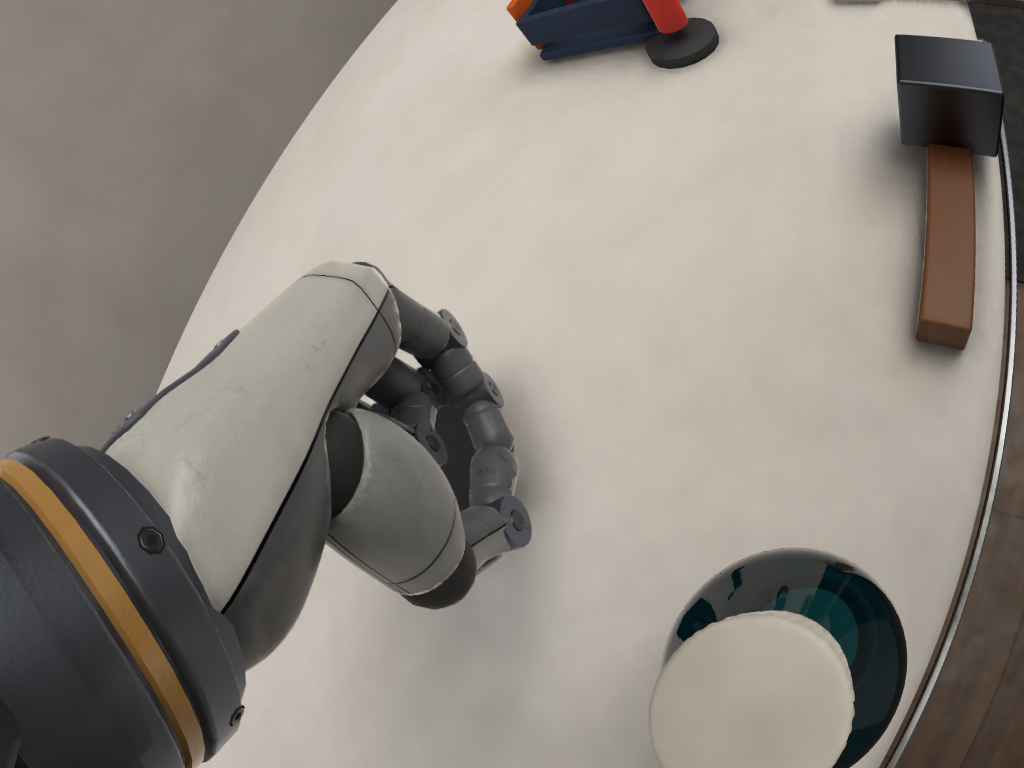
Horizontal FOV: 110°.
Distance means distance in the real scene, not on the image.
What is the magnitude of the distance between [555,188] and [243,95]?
1778 mm

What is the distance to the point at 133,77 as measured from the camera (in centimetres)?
120.1

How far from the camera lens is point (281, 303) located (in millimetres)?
111

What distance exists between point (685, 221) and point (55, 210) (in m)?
1.790

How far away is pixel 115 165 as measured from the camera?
1253 mm

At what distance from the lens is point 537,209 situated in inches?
12.33

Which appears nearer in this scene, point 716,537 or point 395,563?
point 395,563

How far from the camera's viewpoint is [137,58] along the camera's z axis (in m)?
1.187

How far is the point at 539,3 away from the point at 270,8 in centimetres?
178.8

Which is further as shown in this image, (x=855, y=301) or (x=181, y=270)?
(x=181, y=270)

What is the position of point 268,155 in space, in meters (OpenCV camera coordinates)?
(-0.873, -0.819, 1.647)

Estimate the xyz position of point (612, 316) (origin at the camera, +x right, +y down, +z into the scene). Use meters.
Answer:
(0.049, -0.033, 0.252)

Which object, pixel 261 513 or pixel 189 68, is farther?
pixel 189 68

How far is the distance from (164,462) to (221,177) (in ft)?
6.215

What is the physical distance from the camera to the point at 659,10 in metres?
0.267

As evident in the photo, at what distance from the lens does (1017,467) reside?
1.991 feet

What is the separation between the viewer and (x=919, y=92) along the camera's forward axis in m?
0.146

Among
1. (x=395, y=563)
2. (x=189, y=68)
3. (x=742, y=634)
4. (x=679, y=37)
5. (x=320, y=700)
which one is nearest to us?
(x=742, y=634)

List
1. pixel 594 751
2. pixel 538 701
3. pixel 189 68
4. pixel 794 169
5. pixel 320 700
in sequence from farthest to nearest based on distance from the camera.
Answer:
pixel 189 68 → pixel 320 700 → pixel 794 169 → pixel 538 701 → pixel 594 751

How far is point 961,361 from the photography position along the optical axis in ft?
0.494

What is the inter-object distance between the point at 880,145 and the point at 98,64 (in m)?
1.950

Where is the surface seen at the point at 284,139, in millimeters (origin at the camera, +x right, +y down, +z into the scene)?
(-829, -891, 1674)

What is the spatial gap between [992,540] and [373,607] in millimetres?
944
